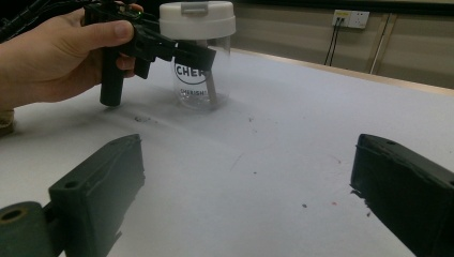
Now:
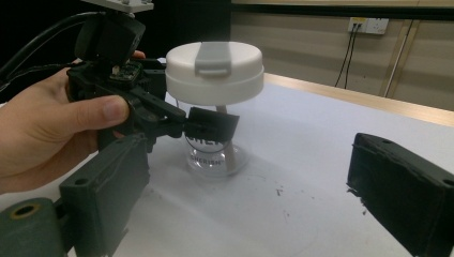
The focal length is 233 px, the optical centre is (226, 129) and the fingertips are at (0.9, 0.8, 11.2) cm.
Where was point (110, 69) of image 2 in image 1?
[118, 7]
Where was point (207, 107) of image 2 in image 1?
[191, 42]
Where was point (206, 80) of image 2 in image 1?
[189, 18]
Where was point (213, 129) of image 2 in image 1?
[195, 55]
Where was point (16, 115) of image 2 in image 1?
[46, 32]
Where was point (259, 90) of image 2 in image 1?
[231, 31]
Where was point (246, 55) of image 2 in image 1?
[220, 2]
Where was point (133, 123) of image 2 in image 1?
[135, 43]
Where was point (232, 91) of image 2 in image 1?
[209, 28]
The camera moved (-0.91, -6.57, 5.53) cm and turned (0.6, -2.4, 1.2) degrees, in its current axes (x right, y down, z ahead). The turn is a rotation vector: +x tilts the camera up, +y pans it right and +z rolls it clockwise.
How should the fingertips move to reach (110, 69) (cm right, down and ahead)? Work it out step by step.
Match in image 1: (118, 7)
Lens distortion: small
Corrected for the turn = (118, 7) rotated by (-0.6, 2.4, -1.2) degrees = (128, 14)
Disparity in y = 14 - 69 = -55 px
Pixels from centre = 14 - 129 = -115 px
Depth = (focal length * move down - pixels from centre * move ahead) / disparity = (233 * (-6.57) - (-115) * 5.53) / (-55) = (-1530.81 - (-635.95)) / (-55) = -894.86 / (-55) = 16.3 cm
Right of the camera = (x - centre x) * depth / focal length = (110 - 226) * 16.3 / 233 = -8.1 cm
Down from the camera = (y - centre y) * depth / focal length = (69 - 129) * 16.3 / 233 = -4.2 cm
Offset = (right, down, depth) - fingertips = (-8.1, -4.2, 16.3) - (0.9, 0.8, 11.2) = (-9.0, -5.0, 5.1) cm
If I closed now, would that point be between the fingertips? no
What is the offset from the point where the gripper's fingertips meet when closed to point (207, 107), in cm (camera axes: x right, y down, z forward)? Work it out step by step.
Match in image 1: (191, 42)
Lens distortion: small
Corrected for the turn = (191, 42) rotated by (-0.6, 2.4, -1.2) degrees = (199, 46)
Disparity in y = 46 - 107 = -61 px
Pixels from centre = 46 - 129 = -83 px
Depth = (focal length * move down - pixels from centre * move ahead) / disparity = (233 * (-6.57) - (-83) * 5.53) / (-61) = (-1530.81 - (-458.99)) / (-61) = -1071.82 / (-61) = 17.6 cm
Right of the camera = (x - centre x) * depth / focal length = (207 - 226) * 17.6 / 233 = -1.4 cm
Down from the camera = (y - centre y) * depth / focal length = (107 - 129) * 17.6 / 233 = -1.7 cm
Offset = (right, down, depth) - fingertips = (-1.4, -1.7, 17.6) - (0.9, 0.8, 11.2) = (-2.3, -2.5, 6.4) cm
If I closed now, would that point be between the fingertips? no
